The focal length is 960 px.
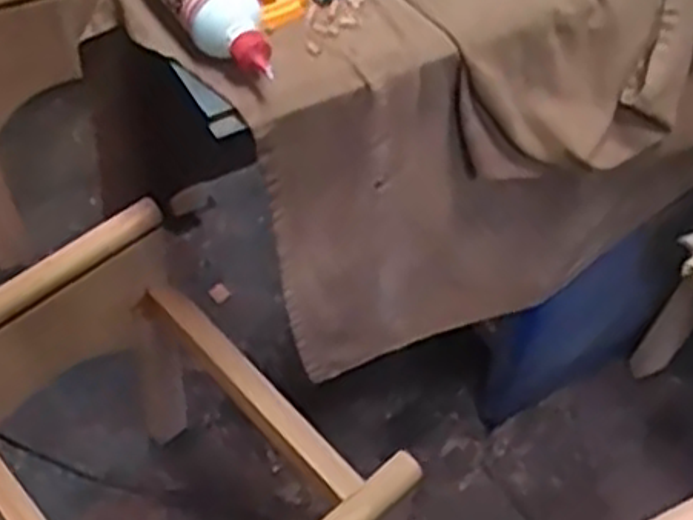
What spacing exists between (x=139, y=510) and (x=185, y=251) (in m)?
0.549

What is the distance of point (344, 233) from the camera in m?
1.153

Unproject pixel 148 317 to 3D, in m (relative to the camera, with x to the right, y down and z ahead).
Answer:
(-0.264, 0.077, 1.270)

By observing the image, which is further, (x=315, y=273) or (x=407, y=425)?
(x=407, y=425)

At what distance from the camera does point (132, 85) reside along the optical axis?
3.512 ft

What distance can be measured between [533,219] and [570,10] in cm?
31.0

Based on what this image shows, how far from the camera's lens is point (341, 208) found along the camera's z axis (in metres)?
1.108

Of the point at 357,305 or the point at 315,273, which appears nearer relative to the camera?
the point at 315,273

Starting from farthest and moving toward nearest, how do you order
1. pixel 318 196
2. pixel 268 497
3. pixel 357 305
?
pixel 268 497, pixel 357 305, pixel 318 196

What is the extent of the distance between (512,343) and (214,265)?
671mm

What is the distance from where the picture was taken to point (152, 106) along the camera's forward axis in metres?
1.110

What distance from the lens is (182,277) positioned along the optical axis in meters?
1.812

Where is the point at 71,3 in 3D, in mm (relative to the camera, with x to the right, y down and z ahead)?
(-393, -366, 1351)

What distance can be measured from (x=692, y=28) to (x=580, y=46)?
13.5 centimetres

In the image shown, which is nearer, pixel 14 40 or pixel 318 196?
pixel 318 196

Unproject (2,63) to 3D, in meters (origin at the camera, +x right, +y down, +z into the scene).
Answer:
(-0.517, -0.294, 1.420)

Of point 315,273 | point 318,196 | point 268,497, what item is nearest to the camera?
point 318,196

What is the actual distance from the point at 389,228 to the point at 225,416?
0.604 meters

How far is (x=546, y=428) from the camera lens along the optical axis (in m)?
1.685

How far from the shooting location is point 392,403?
1692 mm

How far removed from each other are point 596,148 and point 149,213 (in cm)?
54.6

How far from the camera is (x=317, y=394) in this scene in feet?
5.678

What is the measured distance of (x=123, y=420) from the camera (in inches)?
64.07
